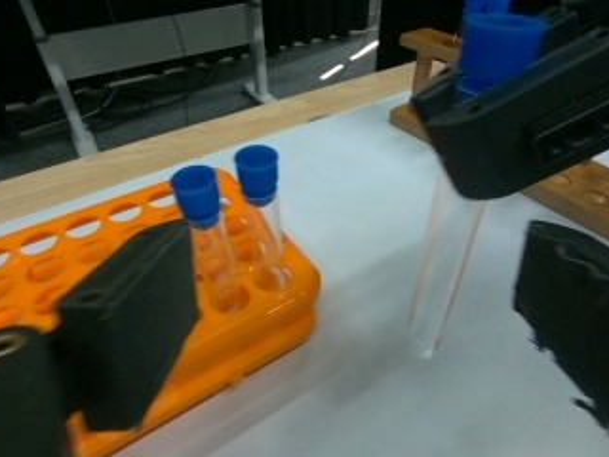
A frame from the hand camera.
> Suppose the test tube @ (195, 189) gets bumped rightward in the photo. Does that move it toward the centre?
1: yes
2: no
1
> If this photo were printed mirror-reversed across a two-page spread, which page would the test tube be on, left or right?
1: right
2: left
1
